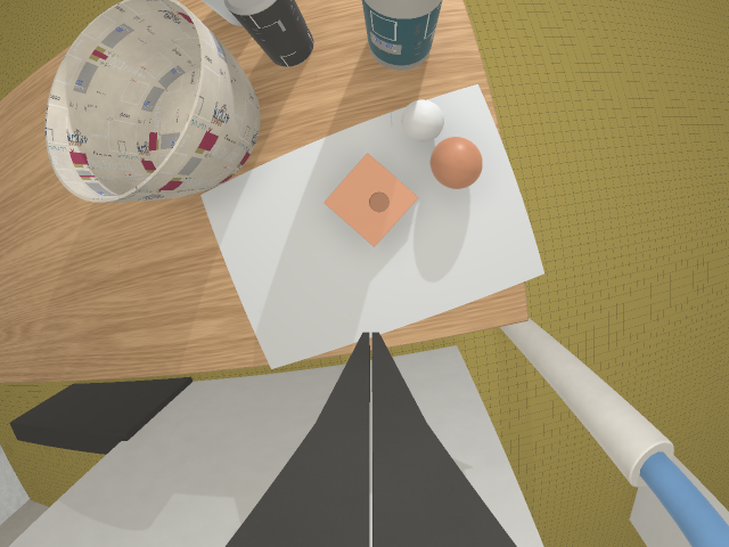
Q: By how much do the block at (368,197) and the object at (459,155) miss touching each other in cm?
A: 2.5
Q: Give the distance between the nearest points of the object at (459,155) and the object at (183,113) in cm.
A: 18.0
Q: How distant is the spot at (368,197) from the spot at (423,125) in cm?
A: 8.9
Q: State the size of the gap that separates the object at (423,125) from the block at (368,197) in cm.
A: 4.0
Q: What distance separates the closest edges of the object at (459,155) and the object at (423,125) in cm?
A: 0.7
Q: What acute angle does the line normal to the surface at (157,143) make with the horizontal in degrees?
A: 90
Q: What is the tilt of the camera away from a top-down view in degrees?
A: 10
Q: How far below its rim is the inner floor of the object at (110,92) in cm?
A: 15.5
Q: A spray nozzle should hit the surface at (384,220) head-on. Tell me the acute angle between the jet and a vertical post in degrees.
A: 0
